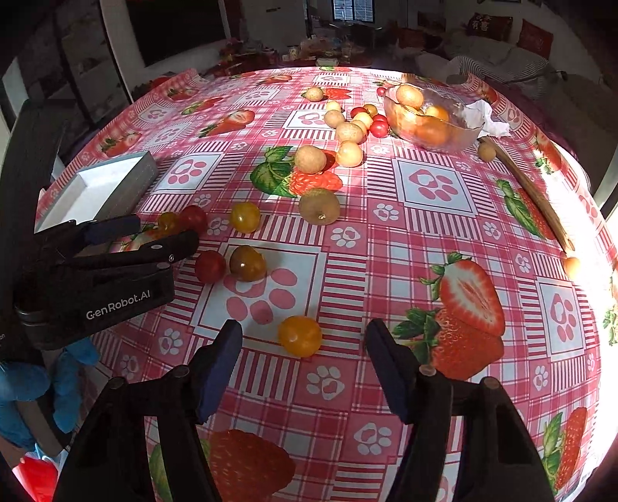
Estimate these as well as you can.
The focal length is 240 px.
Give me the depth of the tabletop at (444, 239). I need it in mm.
approximately 151 millimetres
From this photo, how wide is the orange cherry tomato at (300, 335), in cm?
approximately 2 centimetres
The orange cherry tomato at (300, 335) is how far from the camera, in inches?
approximately 4 inches
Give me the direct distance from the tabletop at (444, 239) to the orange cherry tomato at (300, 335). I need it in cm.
approximately 12 centimetres
